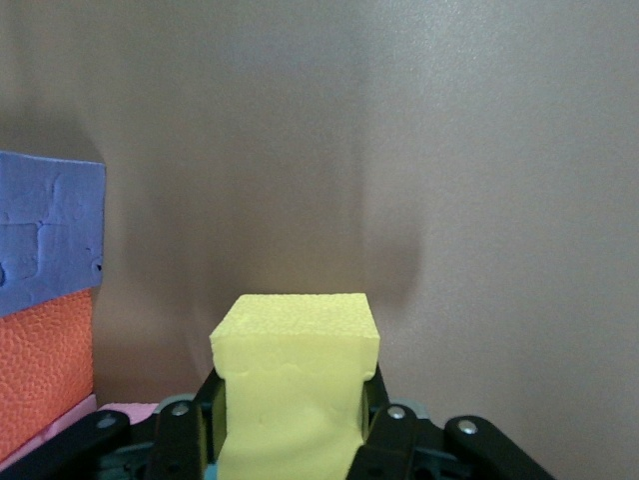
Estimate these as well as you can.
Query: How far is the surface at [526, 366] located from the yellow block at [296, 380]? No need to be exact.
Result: 12 cm.
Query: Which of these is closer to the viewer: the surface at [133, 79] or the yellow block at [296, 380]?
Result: The yellow block at [296, 380].
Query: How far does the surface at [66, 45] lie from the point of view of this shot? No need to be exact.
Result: 18 cm.
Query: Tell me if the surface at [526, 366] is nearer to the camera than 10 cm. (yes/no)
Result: No.
